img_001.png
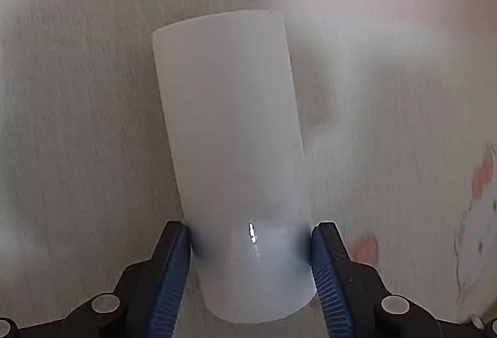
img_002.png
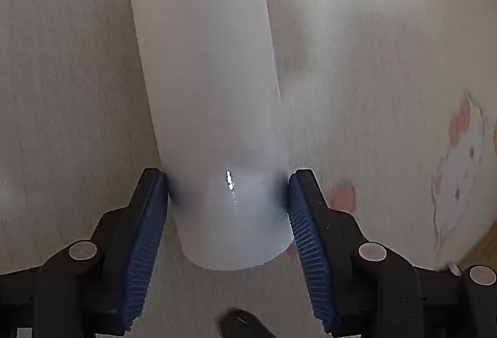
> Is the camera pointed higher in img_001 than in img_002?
yes
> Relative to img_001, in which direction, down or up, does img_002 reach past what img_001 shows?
down
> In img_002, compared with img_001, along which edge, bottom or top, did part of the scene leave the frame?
top
